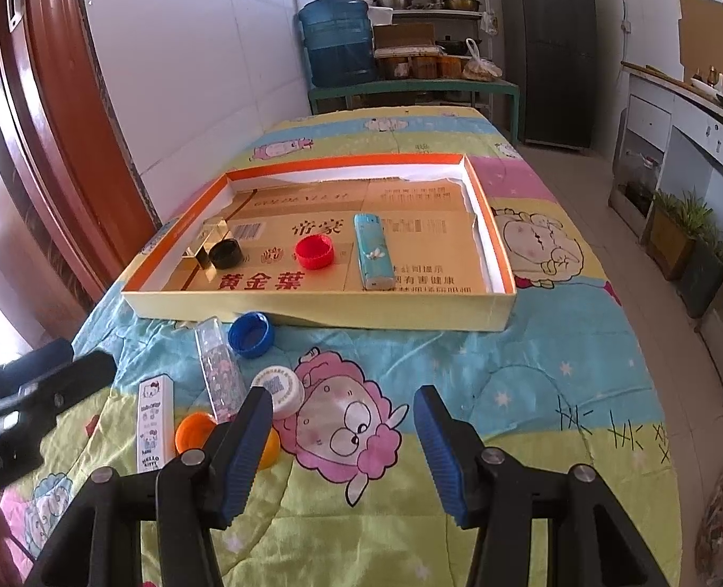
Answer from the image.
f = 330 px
1. Let me know the depth of the tray at (317, 307). [centimetres] Just the number.
20.0
2. Need depth of the white case at (156, 425) from the camera. [centimetres] Just the number.
15.8
3. Of the spot at (400, 100) and the table at (535, 389), which is a longer way from the camera?
spot at (400, 100)
4. Check if the spot at (299, 447) is closer to camera than the spot at (533, 99). (yes/no)
Yes
5. I'd like to know which is nearer the camera: the spot at (114, 339) or the spot at (137, 155).
spot at (114, 339)
